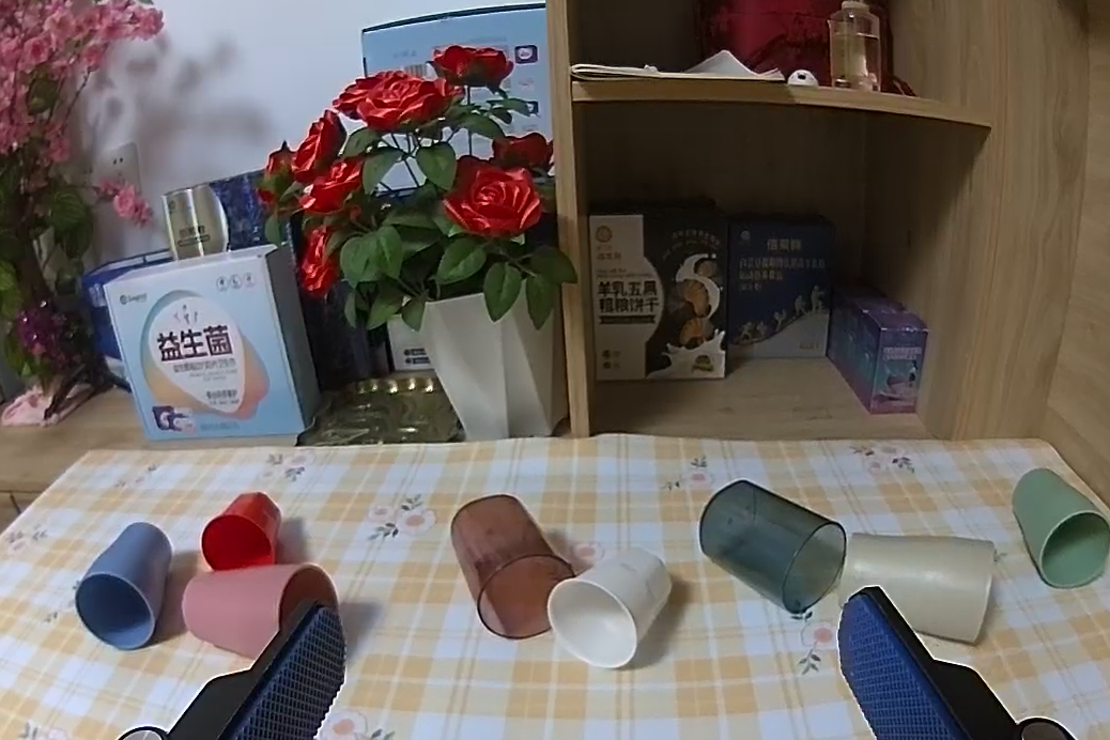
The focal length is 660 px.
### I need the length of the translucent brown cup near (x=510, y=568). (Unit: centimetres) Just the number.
10.5

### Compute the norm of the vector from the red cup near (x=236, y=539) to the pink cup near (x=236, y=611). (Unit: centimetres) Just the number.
12.9

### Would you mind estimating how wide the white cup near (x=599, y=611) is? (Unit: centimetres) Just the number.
5.9

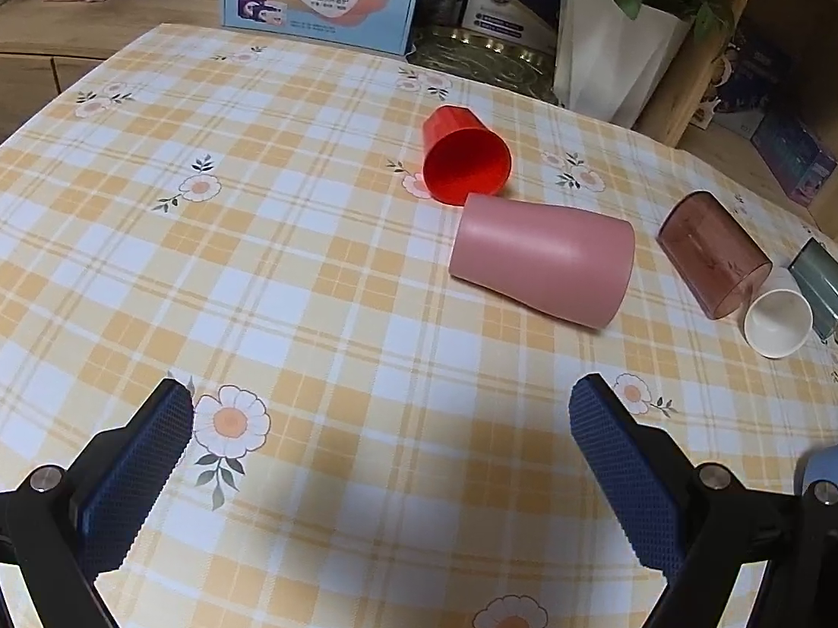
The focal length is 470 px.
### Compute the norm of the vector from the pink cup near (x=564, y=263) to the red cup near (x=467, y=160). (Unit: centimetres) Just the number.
13.1

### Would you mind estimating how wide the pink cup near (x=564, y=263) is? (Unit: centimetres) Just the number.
6.2

